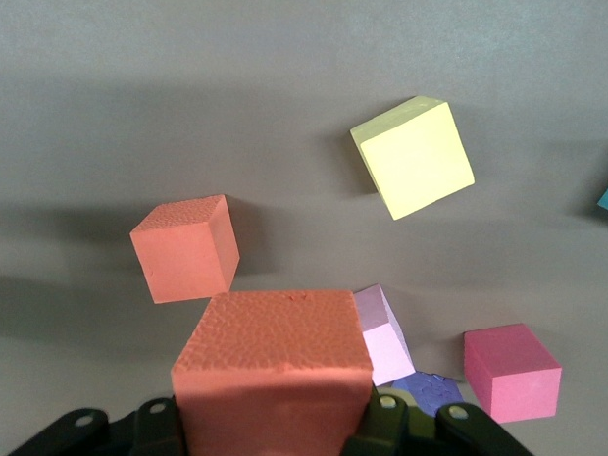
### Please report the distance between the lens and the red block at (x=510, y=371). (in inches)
Roughly 12.7in from the viewpoint.

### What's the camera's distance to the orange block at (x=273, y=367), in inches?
The camera is 4.4in from the orange block at (x=273, y=367).

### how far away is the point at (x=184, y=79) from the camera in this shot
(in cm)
I'd estimate 28.5cm.

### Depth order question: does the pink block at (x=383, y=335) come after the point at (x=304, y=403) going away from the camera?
yep

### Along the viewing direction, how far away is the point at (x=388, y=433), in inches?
Maybe 3.8in.

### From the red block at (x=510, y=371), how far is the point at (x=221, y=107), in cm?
About 32.7cm apart.

